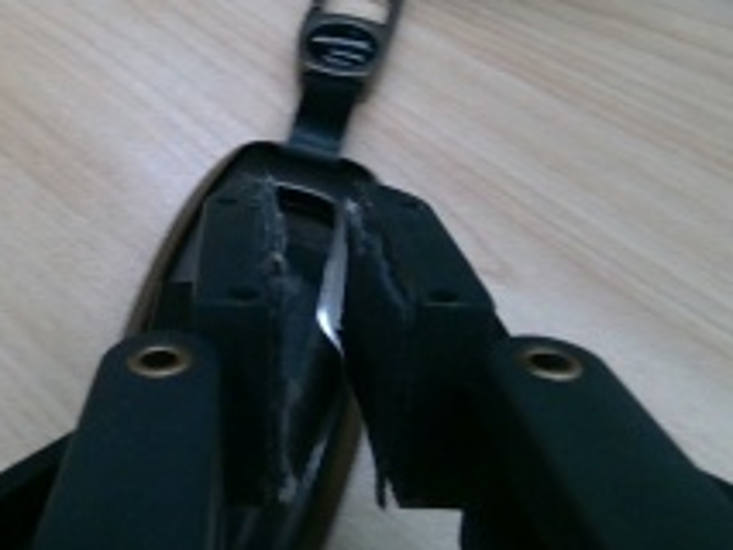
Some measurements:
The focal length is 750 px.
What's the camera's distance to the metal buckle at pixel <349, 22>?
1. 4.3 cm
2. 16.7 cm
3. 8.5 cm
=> 2.
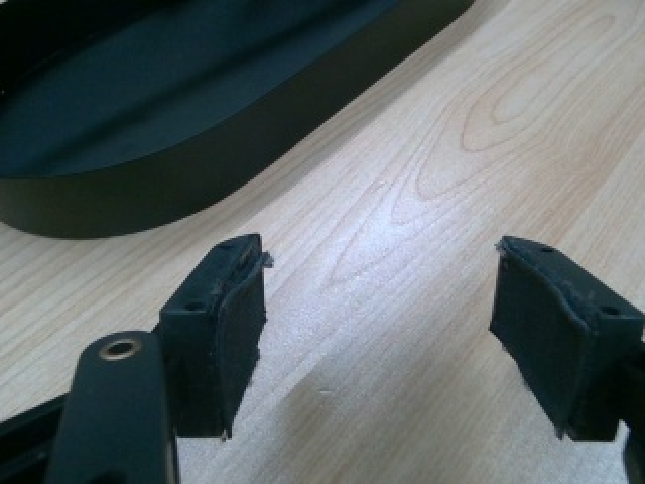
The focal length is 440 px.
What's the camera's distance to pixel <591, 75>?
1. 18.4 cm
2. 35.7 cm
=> 1.
